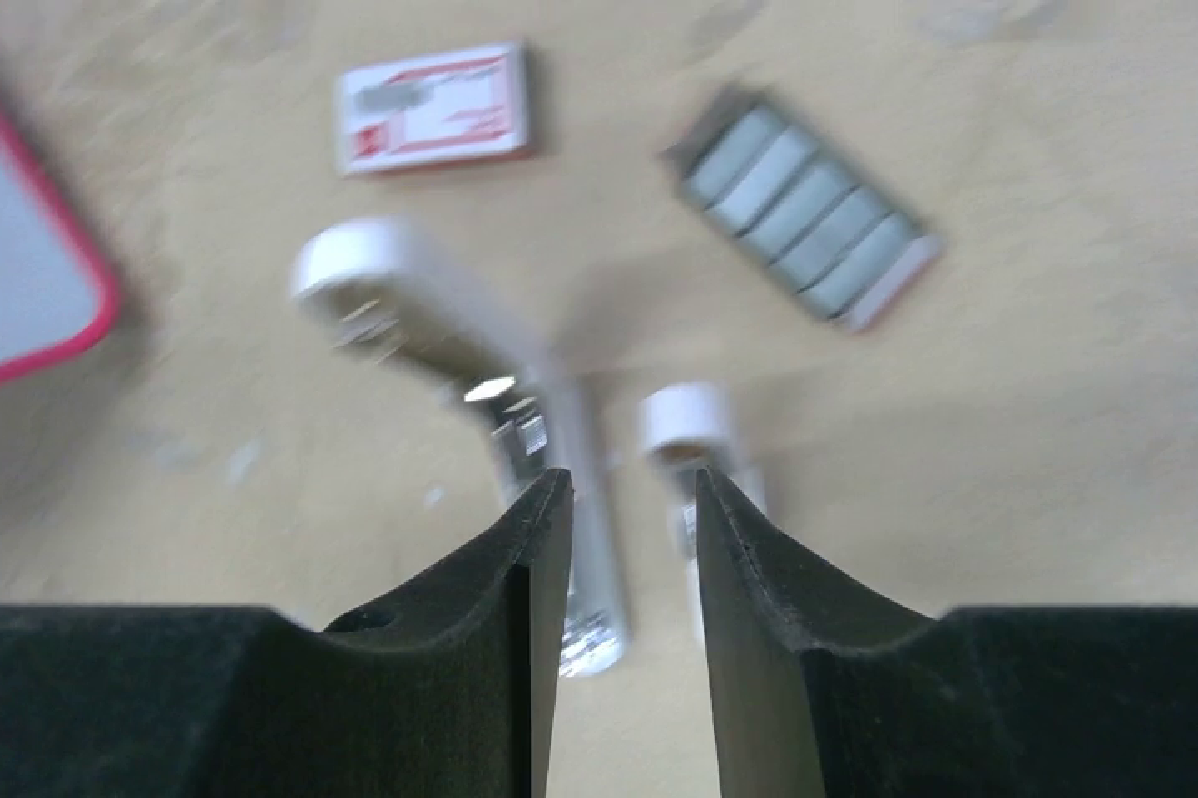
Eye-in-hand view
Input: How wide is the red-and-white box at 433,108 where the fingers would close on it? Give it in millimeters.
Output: 38 millimeters
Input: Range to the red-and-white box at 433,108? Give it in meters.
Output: 0.249 meters
